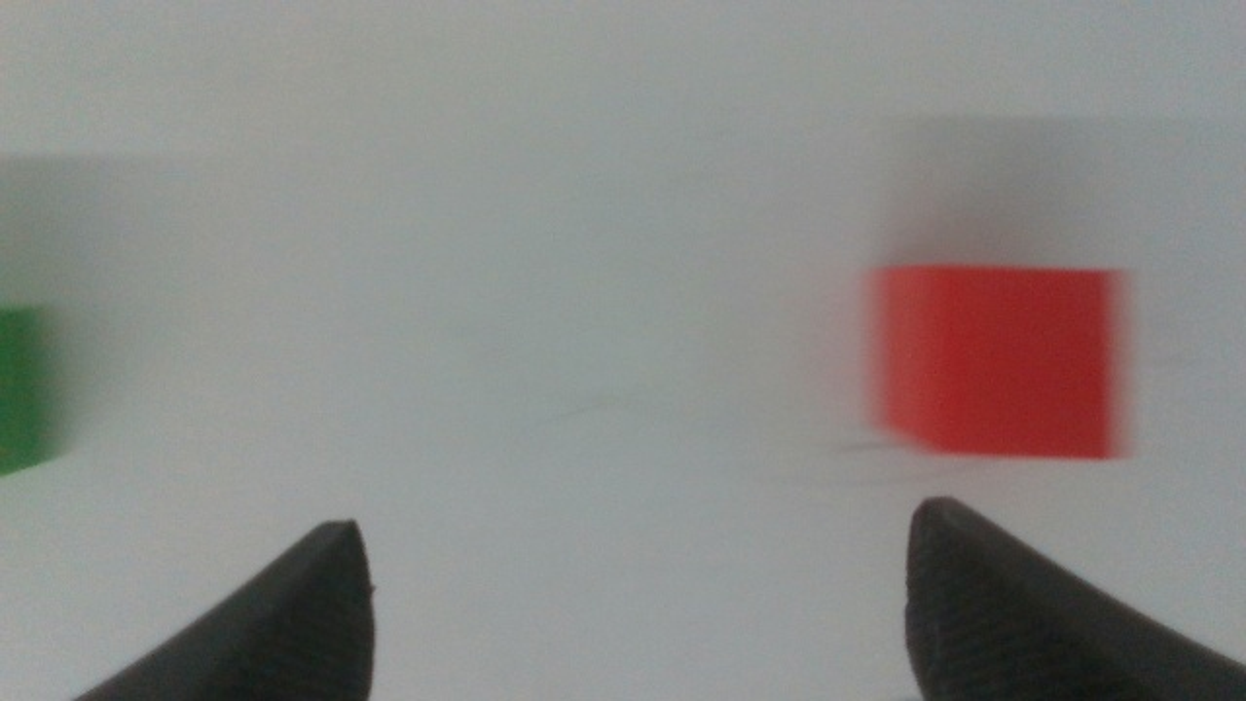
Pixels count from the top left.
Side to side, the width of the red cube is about 4.4 cm.
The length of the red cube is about 6.3 cm.
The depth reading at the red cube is 20.4 cm.
